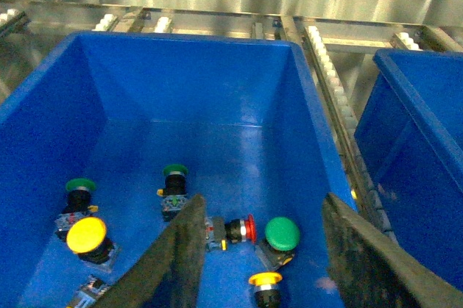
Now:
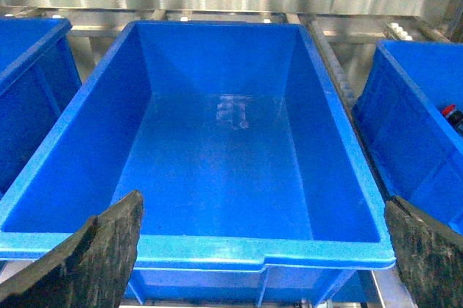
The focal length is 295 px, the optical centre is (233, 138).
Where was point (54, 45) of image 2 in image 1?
out of view
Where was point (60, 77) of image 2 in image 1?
out of view
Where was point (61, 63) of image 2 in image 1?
out of view
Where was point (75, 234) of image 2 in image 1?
on the gripper
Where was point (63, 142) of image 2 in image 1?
out of view
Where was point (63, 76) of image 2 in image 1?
out of view
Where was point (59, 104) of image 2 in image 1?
out of view
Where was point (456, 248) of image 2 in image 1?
on the gripper
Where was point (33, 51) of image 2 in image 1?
out of view
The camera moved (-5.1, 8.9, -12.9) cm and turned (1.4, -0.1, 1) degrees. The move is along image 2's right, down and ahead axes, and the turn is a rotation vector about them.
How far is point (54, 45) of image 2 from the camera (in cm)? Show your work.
In image 1: out of view, so can't triangulate
Depth by eye ≈ 54.4 cm
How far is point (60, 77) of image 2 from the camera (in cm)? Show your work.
In image 1: out of view, so can't triangulate
Depth by eye ≈ 56.9 cm
